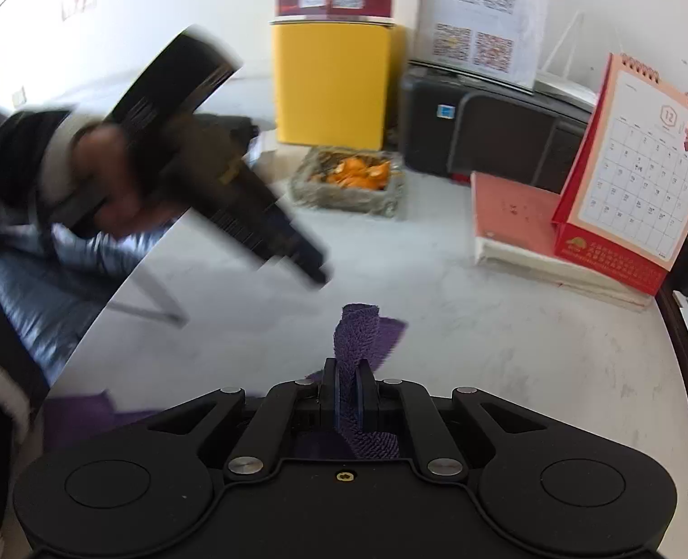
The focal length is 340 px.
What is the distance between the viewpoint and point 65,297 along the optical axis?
0.879 metres

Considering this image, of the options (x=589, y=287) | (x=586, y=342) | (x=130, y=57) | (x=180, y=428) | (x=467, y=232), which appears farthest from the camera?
(x=130, y=57)

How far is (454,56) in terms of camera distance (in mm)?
441

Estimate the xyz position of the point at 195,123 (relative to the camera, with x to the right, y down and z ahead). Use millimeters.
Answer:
(-89, -95, 175)

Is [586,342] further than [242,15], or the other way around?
[242,15]

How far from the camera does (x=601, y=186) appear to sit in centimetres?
26.9

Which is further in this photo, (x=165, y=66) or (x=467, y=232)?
(x=467, y=232)

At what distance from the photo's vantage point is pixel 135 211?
18.0 cm

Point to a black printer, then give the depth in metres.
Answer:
(498, 126), 0.397 metres

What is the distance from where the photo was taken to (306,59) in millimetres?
456

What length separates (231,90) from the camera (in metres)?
0.730

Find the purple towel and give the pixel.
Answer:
(357, 334)

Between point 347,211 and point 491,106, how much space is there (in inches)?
9.63

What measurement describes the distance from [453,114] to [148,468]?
48.5 centimetres

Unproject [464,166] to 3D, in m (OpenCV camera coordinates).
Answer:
(0.179, -0.168, 0.462)

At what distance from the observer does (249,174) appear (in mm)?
199

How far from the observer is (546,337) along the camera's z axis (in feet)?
0.950

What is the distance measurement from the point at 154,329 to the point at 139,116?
0.205m

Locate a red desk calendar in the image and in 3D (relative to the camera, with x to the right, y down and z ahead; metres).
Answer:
(625, 180), at (0.294, -0.106, 0.251)
